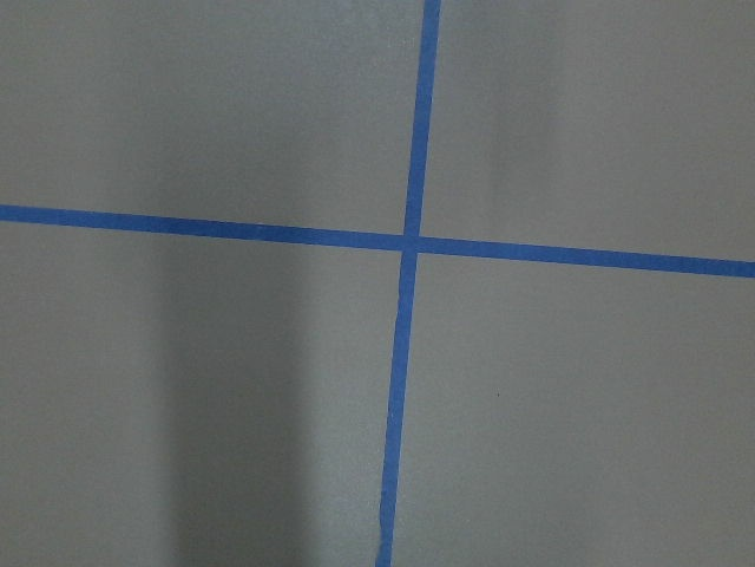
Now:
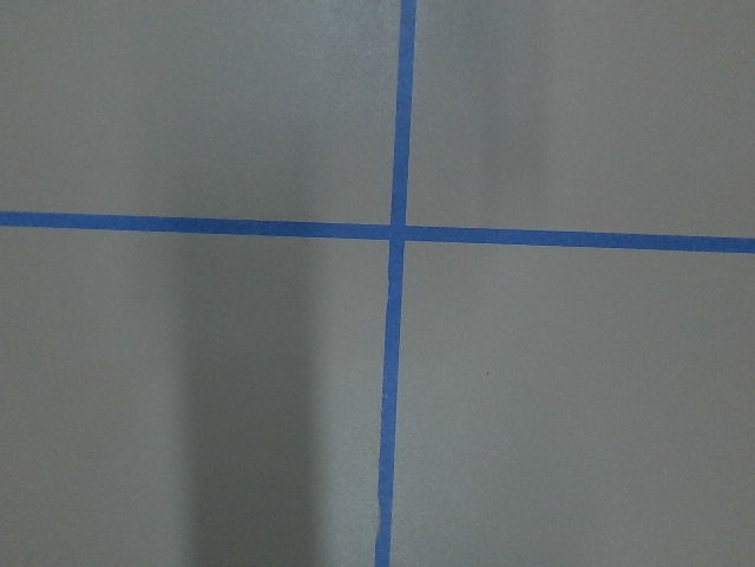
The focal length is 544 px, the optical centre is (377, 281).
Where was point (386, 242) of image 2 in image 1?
[398, 253]
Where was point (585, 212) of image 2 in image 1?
[610, 230]
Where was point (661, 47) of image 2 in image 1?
[699, 58]
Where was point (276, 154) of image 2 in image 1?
[281, 152]
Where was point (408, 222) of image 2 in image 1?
[423, 233]
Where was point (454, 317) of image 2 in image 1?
[467, 336]
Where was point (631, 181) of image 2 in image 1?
[660, 199]
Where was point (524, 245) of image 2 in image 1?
[544, 262]
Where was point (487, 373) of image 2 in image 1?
[499, 397]
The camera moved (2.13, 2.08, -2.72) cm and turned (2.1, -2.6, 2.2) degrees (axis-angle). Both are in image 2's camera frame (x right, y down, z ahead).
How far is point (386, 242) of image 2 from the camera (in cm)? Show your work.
Match in image 1: (398, 253)
Lens distortion: small
With the camera's turn undone = (398, 253) rotated by (-2.1, 2.6, -2.2) degrees = (422, 272)
Parallax in x = 422 − 386 = 36 px
Pixels from centre = 422 − 377 = 45 px
Depth = (focal length × move right − pixels from centre × move ahead) ÷ parallax = (544 × 2.13 − 45 × (-2.72)) ÷ 36 = (1158.72 − (-122.4)) ÷ 36 = 1281.12 ÷ 36 = 35.6 cm
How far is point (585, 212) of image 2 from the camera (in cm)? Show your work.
Match in image 1: (610, 230)
Lens distortion: small
With the camera's turn undone = (610, 230) rotated by (-2.1, 2.6, -2.2) degrees = (637, 240)
Parallax in x = 637 − 585 = 52 px
Pixels from centre = 637 − 377 = 260 px
Depth = (focal length × move right − pixels from centre × move ahead) ÷ parallax = (544 × 2.13 − 260 × (-2.72)) ÷ 52 = (1158.72 − (-707.2)) ÷ 52 = 1865.92 ÷ 52 = 35.9 cm
